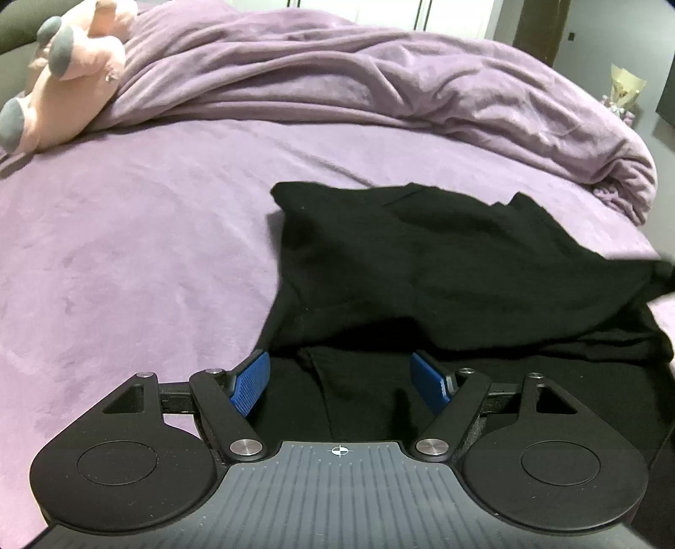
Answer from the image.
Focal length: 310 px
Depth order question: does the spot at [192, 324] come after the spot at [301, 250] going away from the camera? no
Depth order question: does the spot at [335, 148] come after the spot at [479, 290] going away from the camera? yes
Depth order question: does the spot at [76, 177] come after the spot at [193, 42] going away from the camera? no
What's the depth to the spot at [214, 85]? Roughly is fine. Maybe 443 mm.
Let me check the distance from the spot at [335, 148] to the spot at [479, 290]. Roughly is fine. That's roughly 303 mm.
